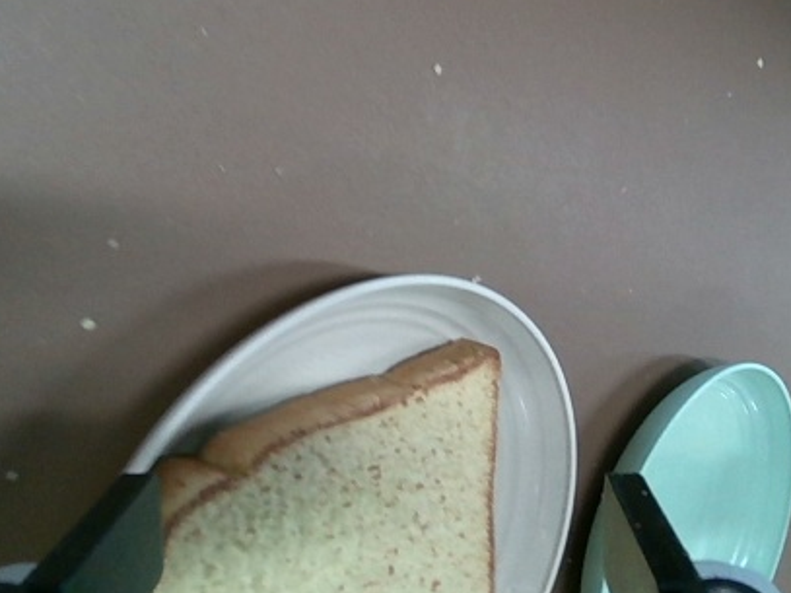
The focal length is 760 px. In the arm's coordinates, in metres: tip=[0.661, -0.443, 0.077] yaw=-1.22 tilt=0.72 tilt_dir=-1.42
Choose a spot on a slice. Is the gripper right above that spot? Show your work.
Slice: pixel (368, 487)
Spot straight below the gripper: (239, 385)
Gap right in the picture ≈ 0.036 m
Gap up in the picture ≈ -0.044 m
Picture right, in the arm's axes = (cos(yaw), sin(yaw)) = (cos(-1.22), sin(-1.22)) = (0.344, -0.939)
Picture up, in the arm's axes = (-sin(yaw), cos(yaw)) = (0.939, 0.344)
Move = gap right * picture right + gap up * picture up = 0.036 * (0.344, -0.939) + (-0.044) * (0.939, 0.344) = (-0.029, -0.049) m
Target = tip + move = (0.661, -0.443) + (-0.029, -0.049) = (0.632, -0.492) m
Distance to move = sqrt((-0.029)^2 + (-0.049)^2) = 0.057 m
Lined up (within 0.02 m)? 0.057 >= 0.02, so no
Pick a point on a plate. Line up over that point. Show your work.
Plate: pixel (533, 391)
Spot straight below the gripper: (239, 385)
Gap right in the picture ≈ 0.121 m
Gap up in the picture ≈ -0.042 m
Picture right, in the arm's axes = (cos(yaw), sin(yaw)) = (cos(-1.22), sin(-1.22)) = (0.344, -0.939)
Picture up, in the arm's axes = (-sin(yaw), cos(yaw)) = (0.939, 0.344)
Move = gap right * picture right + gap up * picture up = 0.121 * (0.344, -0.939) + (-0.042) * (0.939, 0.344) = (0.002, -0.128) m
Target = tip + move = (0.661, -0.443) + (0.002, -0.128) = (0.663, -0.571) m
Distance to move = sqrt(0.002^2 + (-0.128)^2) = 0.128 m
Lined up already (within 0.02 m)? 0.128 >= 0.02, so no
